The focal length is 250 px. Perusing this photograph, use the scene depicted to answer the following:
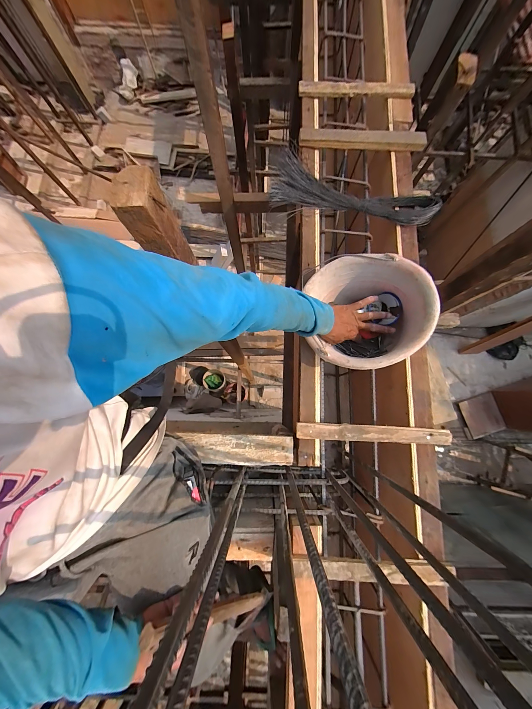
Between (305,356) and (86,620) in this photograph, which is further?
(305,356)

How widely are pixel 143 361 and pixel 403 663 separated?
0.783 metres

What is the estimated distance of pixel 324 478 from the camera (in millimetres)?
574

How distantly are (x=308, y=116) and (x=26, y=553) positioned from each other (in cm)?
110.0

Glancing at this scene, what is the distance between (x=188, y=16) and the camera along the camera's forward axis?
0.533 meters

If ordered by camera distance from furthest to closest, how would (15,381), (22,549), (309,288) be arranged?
(309,288) > (22,549) > (15,381)

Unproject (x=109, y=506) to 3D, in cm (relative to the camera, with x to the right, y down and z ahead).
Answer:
(-24.2, 23.5, 38.5)

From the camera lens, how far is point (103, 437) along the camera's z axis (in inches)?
14.55

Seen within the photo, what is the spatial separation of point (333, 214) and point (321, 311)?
0.799 metres

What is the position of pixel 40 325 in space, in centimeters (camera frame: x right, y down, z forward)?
(-14.0, -1.8, 15.5)

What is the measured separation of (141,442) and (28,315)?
0.349 meters

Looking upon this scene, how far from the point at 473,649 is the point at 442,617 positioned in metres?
0.031

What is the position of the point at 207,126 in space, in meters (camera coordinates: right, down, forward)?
(-0.178, -0.697, 0.760)

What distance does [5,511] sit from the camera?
244mm

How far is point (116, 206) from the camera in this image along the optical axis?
344 mm

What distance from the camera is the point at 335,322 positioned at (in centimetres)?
54.0

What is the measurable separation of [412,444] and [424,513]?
0.143 metres

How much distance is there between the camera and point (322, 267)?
0.567 m

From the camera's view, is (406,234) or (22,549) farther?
(406,234)

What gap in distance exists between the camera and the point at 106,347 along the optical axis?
215mm

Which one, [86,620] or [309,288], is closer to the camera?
[86,620]

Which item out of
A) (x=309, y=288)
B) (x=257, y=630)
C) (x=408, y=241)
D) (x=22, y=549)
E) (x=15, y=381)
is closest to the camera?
(x=15, y=381)

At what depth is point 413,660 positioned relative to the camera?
499 mm
